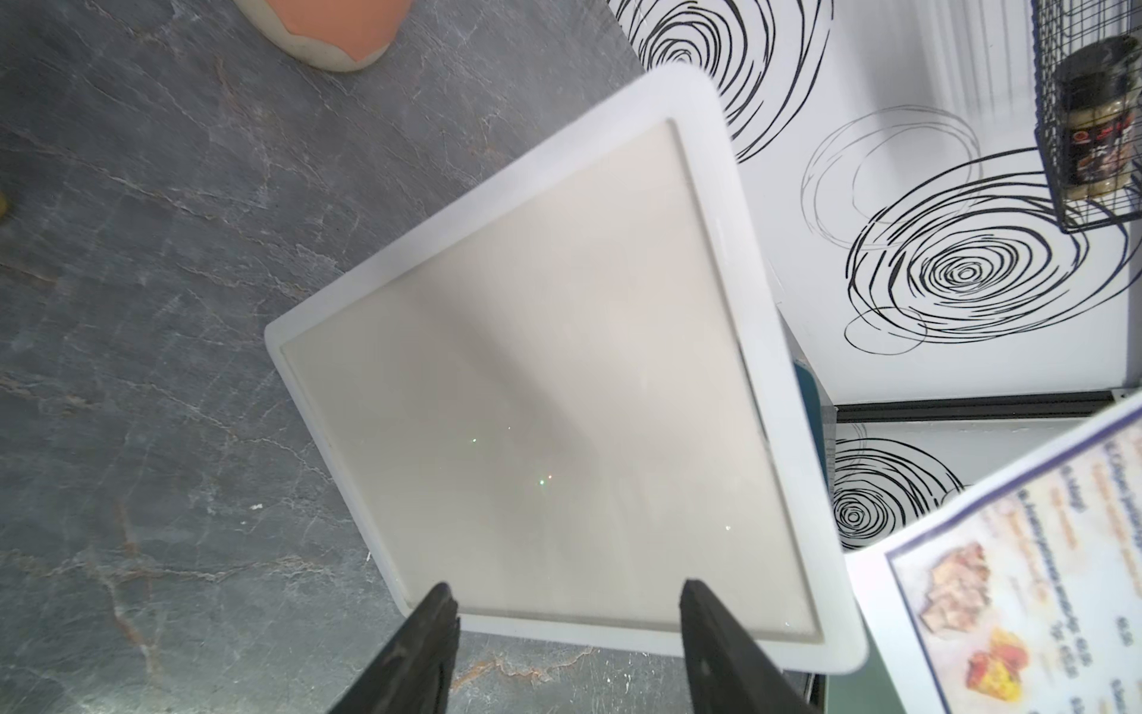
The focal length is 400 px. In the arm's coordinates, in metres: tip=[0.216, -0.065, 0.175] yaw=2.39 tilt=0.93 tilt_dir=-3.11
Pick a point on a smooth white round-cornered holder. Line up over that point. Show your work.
Smooth white round-cornered holder: at (541, 382)
Where the gripper would land: (362, 498)
Error right in the image ≈ 0.019 m
Error up in the image ≈ 0.050 m
Image right, in the arm's axes = (cos(yaw), sin(yaw)) = (cos(2.39), sin(2.39)) = (-0.731, 0.683)
Image up, in the arm's axes = (-sin(yaw), cos(yaw)) = (-0.683, -0.731)
Move = error right × image right + error up × image up = 0.019 × (-0.731, 0.683) + 0.050 × (-0.683, -0.731) = (-0.048, -0.024) m
Goal = tip + move = (0.216, -0.065) + (-0.048, -0.024) = (0.168, -0.089) m
Length of the move = √((-0.048)² + (-0.024)²) = 0.054 m
Lined up to begin with (within 0.02 m)? 0.054 ≥ 0.02, so no
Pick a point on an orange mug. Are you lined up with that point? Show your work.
Orange mug: at (335, 33)
Where the gripper would land: (362, 498)
Error right in the image ≈ -0.029 m
Error up in the image ≈ 0.222 m
Image right, in the arm's axes = (cos(yaw), sin(yaw)) = (cos(2.39), sin(2.39)) = (-0.731, 0.683)
Image up, in the arm's axes = (-sin(yaw), cos(yaw)) = (-0.683, -0.731)
Move = error right × image right + error up × image up = -0.029 × (-0.731, 0.683) + 0.222 × (-0.683, -0.731) = (-0.130, -0.182) m
Goal = tip + move = (0.216, -0.065) + (-0.130, -0.182) = (0.086, -0.247) m
Length of the move = √((-0.130)² + (-0.182)²) = 0.224 m
Lined up (within 0.02 m)? 0.224 ≥ 0.02, so no
